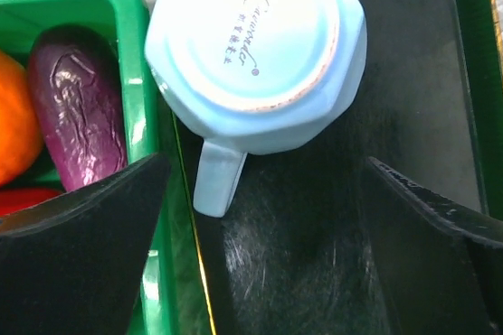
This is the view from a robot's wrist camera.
After rotating this photo by 180 degrees, is the light blue mug at (x=255, y=38) to the right or left of the eggplant at (x=79, y=115)?
Options: right | left
left
If the two objects switched spots, which would shift left in the camera's view, the eggplant at (x=79, y=115) or the light blue mug at (x=255, y=38)?
Options: the light blue mug | the eggplant
the light blue mug
If you stood behind the camera looking the way it points, which hand would be on the side of the black tray at (x=422, y=128): right or left?
Options: right | left
right
